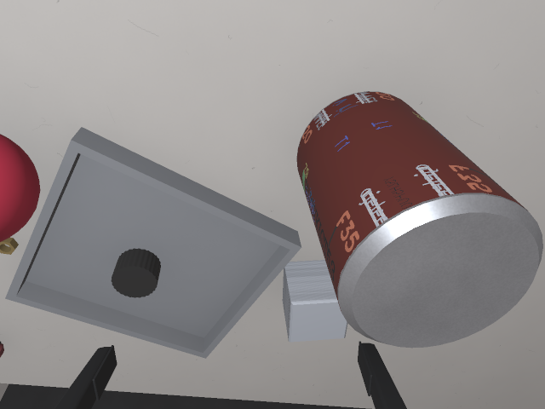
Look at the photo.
The actual distance between the spot at pixel x=255, y=317 and the spot at pixel x=523, y=334 is close to 24.5 cm.
In this image, the depth of the cube at x=311, y=302 is roughly 23.9 cm.
In this image, the depth of the can at x=411, y=225 is roughly 11.9 cm.
The tray at x=159, y=223 is at a depth of 23.9 cm.
Comparing the nut at x=6, y=248 with the spot at pixel x=541, y=254, the nearer to the camera is the spot at pixel x=541, y=254.
The depth of the spot at pixel x=265, y=311 exceeds that of the cap at x=136, y=273 by 5.9 cm.
The tray at x=159, y=223 and the nut at x=6, y=248 are 9.7 cm apart.
Of the spot at pixel x=349, y=76 and the spot at pixel x=255, y=317, the shallower in depth is the spot at pixel x=349, y=76.
